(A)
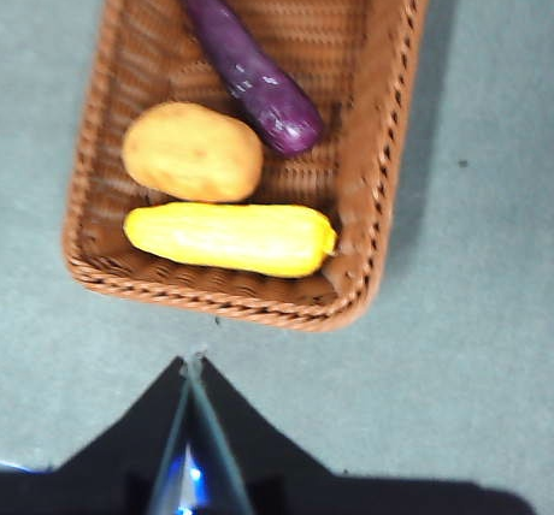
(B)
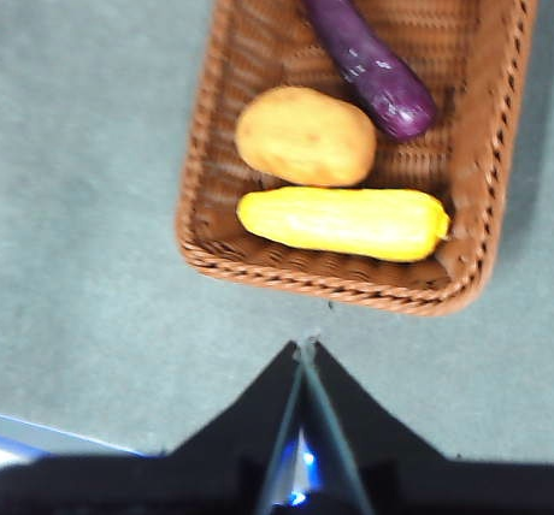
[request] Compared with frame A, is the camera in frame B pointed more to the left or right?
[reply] left
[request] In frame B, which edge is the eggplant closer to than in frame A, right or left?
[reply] right
